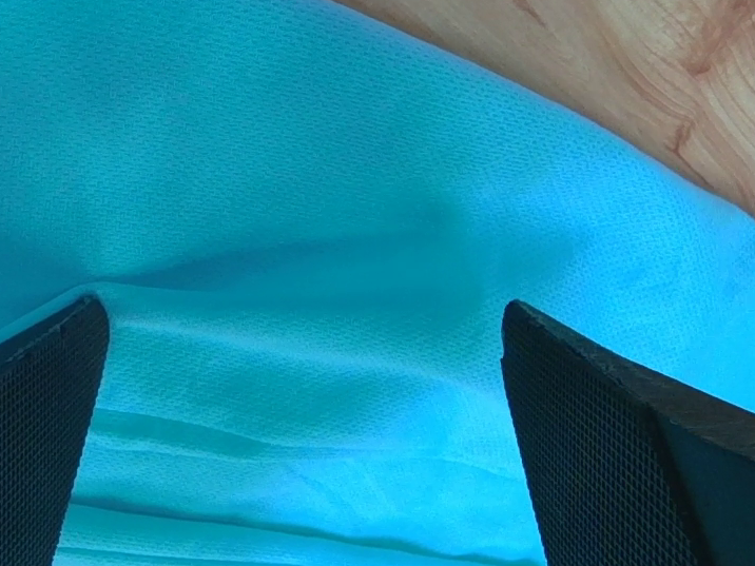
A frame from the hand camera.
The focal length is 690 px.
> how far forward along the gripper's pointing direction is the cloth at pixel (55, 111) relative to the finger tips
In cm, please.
Roughly 1.5 cm ahead of the tips.
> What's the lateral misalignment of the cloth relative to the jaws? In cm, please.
Something like 4.5 cm left.
